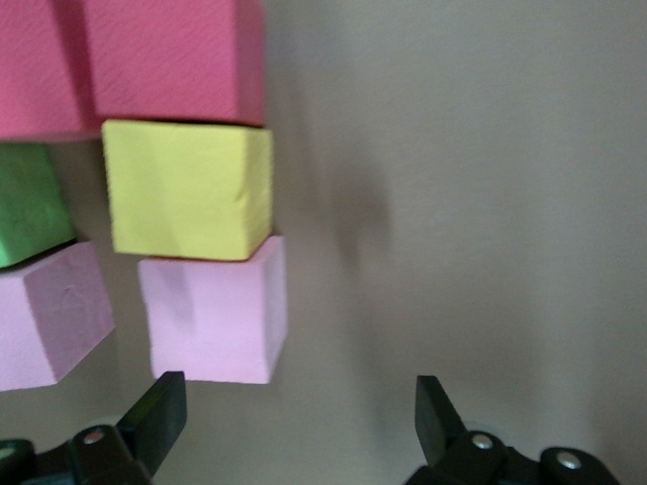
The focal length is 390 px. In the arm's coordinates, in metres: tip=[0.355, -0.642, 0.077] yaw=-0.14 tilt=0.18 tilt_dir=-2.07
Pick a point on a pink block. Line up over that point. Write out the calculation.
Pink block: pixel (216, 313)
Where the gripper would land: (318, 313)
Offset right in the image ≈ -0.043 m
Offset up in the image ≈ 0.025 m
Image right, in the arm's axes = (cos(yaw), sin(yaw)) = (cos(-0.14), sin(-0.14)) = (0.990, -0.140)
Image up, in the arm's axes = (-sin(yaw), cos(yaw)) = (0.140, 0.990)
Move = offset right × image right + offset up × image up = -0.043 × (0.990, -0.140) + 0.025 × (0.140, 0.990) = (-0.039, 0.031) m
Goal = tip + move = (0.355, -0.642) + (-0.039, 0.031) = (0.316, -0.611) m
Length of the move = √((-0.039)² + 0.031²) = 0.050 m
Lined up before the move (within 0.02 m)? 0.050 ≥ 0.02, so no
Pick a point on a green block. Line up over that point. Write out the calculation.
Green block: pixel (34, 217)
Where the gripper would land: (318, 313)
Offset right in the image ≈ -0.148 m
Offset up in the image ≈ 0.067 m
Image right, in the arm's axes = (cos(yaw), sin(yaw)) = (cos(-0.14), sin(-0.14)) = (0.990, -0.140)
Image up, in the arm's axes = (-sin(yaw), cos(yaw)) = (0.140, 0.990)
Move = offset right × image right + offset up × image up = -0.148 × (0.990, -0.140) + 0.067 × (0.140, 0.990) = (-0.137, 0.087) m
Goal = tip + move = (0.355, -0.642) + (-0.137, 0.087) = (0.218, -0.555) m
Length of the move = √((-0.137)² + 0.087²) = 0.162 m
Lined up before the move (within 0.02 m)? 0.162 ≥ 0.02, so no
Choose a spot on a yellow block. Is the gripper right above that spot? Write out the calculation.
Yellow block: pixel (189, 186)
Where the gripper would land: (318, 313)
Offset right in the image ≈ -0.048 m
Offset up in the image ≈ 0.085 m
Image right, in the arm's axes = (cos(yaw), sin(yaw)) = (cos(-0.14), sin(-0.14)) = (0.990, -0.140)
Image up, in the arm's axes = (-sin(yaw), cos(yaw)) = (0.140, 0.990)
Move = offset right × image right + offset up × image up = -0.048 × (0.990, -0.140) + 0.085 × (0.140, 0.990) = (-0.036, 0.091) m
Goal = tip + move = (0.355, -0.642) + (-0.036, 0.091) = (0.319, -0.551) m
Length of the move = √((-0.036)² + 0.091²) = 0.098 m
Lined up (within 0.02 m)? 0.098 ≥ 0.02, so no
